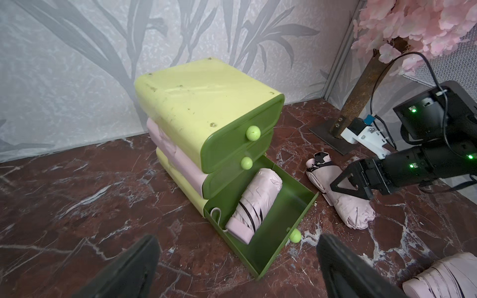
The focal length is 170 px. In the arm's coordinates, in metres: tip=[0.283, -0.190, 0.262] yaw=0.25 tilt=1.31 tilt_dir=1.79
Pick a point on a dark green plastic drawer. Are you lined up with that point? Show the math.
Dark green plastic drawer: pixel (295, 199)
Going straight down, the gripper lands: below the picture
Gap right in the picture ≈ 0.158 m
Gap up in the picture ≈ 0.179 m
Picture right, in the arm's axes = (cos(yaw), sin(yaw)) = (cos(0.25), sin(0.25)) = (0.969, 0.247)
Picture up, in the arm's axes = (-sin(yaw), cos(yaw)) = (-0.247, 0.969)
Move = gap right × picture right + gap up × picture up = 0.158 × (0.969, 0.247) + 0.179 × (-0.247, 0.969) = (0.109, 0.212) m
Target = tip + move = (0.283, -0.190) + (0.109, 0.212) = (0.392, 0.022) m
Distance to move = √(0.109² + 0.212²) = 0.238 m
Lined up (within 0.02 m)? 0.238 ≥ 0.02, so no
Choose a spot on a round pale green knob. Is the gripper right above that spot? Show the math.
Round pale green knob: pixel (252, 133)
Going straight down, the gripper lands: below the picture
Gap right in the picture ≈ 0.030 m
Gap up in the picture ≈ 0.175 m
Picture right, in the arm's axes = (cos(yaw), sin(yaw)) = (cos(0.25), sin(0.25)) = (0.969, 0.247)
Picture up, in the arm's axes = (-sin(yaw), cos(yaw)) = (-0.247, 0.969)
Move = gap right × picture right + gap up × picture up = 0.030 × (0.969, 0.247) + 0.175 × (-0.247, 0.969) = (-0.014, 0.177) m
Target = tip + move = (0.283, -0.190) + (-0.014, 0.177) = (0.269, -0.013) m
Distance to move = √((-0.014)² + 0.177²) = 0.178 m
Lined up (within 0.02 m)? 0.178 ≥ 0.02, so no
